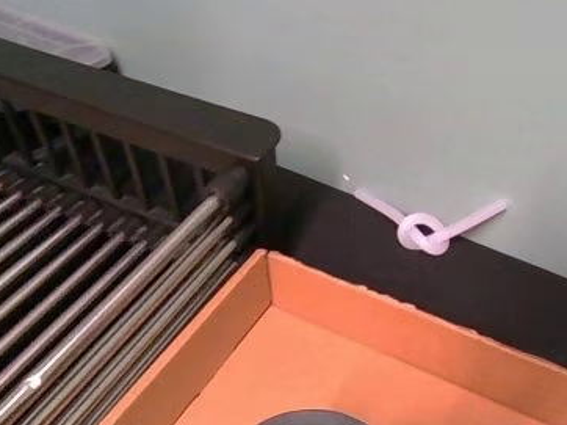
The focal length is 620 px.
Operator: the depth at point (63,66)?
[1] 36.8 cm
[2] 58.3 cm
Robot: [1]
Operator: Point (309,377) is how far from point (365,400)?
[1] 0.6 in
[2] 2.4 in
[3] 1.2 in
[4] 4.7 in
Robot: [3]
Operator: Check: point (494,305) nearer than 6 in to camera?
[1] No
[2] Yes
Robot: [1]
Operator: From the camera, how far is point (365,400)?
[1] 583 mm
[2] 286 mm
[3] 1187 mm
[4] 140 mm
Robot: [2]
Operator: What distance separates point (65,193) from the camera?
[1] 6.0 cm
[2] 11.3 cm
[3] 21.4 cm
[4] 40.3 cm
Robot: [4]
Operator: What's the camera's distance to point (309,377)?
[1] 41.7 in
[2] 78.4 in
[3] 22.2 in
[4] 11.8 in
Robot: [4]
